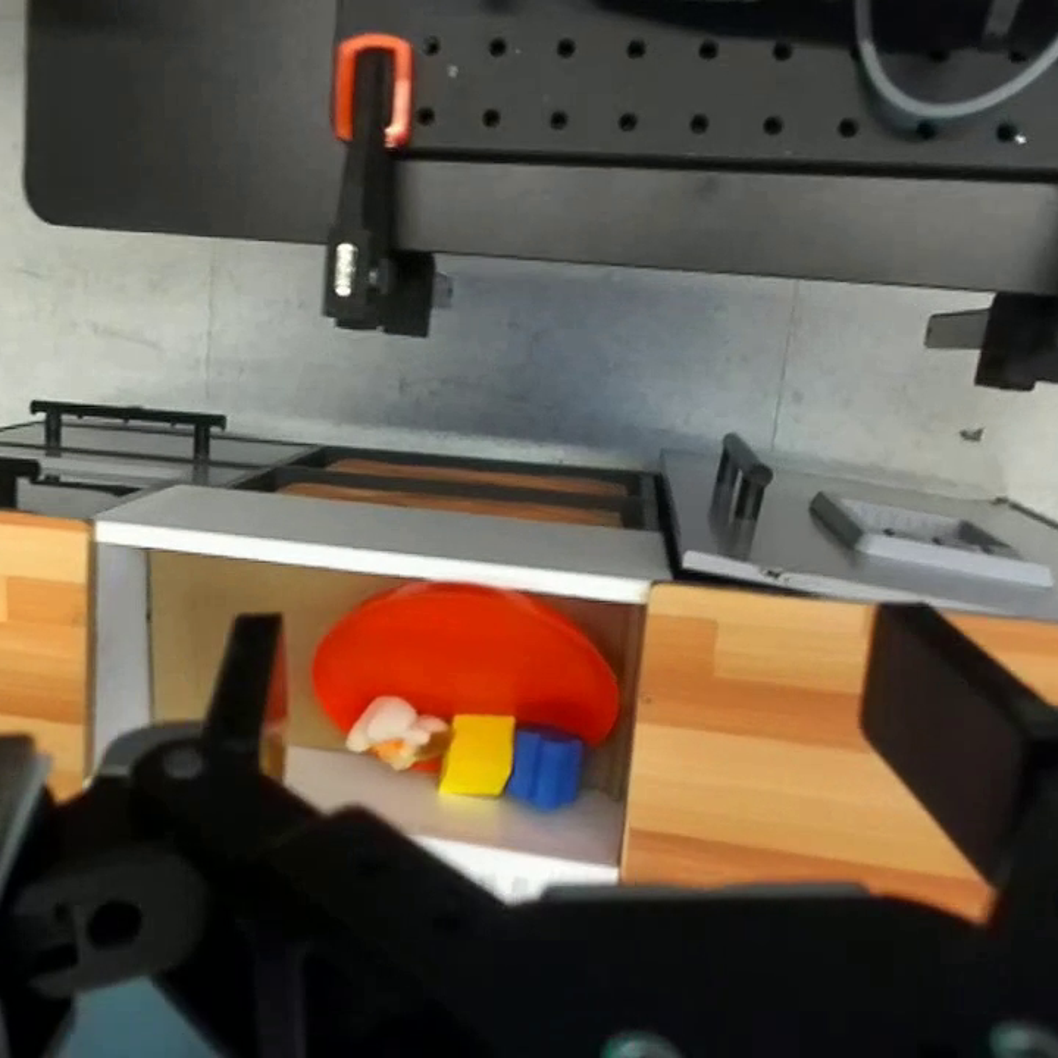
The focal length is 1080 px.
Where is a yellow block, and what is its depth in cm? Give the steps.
Position in the image: (475, 773)
Edges: (474, 793), (480, 716)
Size in pixels = sqrt((480 - 474)^2 + (793 - 716)^2) = 77 px
Physical size: about 4.9 cm
Depth = focal length * physical size / size in pixels = 1080 * 4.9 / 77 = 68.7 cm
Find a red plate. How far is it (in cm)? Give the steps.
Position in the image: (462, 648)
Edges: (315, 654), (610, 668)
Size in pixels = sqrt((610 - 315)^2 + (668 - 654)^2) = 295 px
Physical size: about 18.0 cm
Depth = focal length * physical size / size in pixels = 1080 * 18.0 / 295 = 65.9 cm
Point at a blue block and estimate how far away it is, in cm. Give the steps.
Position in the image: (547, 754)
Edges: (538, 809), (552, 732)
Size in pixels = sqrt((552 - 538)^2 + (809 - 732)^2) = 78 px
Physical size: about 4.8 cm
Depth = focal length * physical size / size in pixels = 1080 * 4.8 / 78 = 66.5 cm
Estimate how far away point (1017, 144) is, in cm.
39.1
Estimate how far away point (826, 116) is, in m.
0.404
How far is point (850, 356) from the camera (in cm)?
107.5
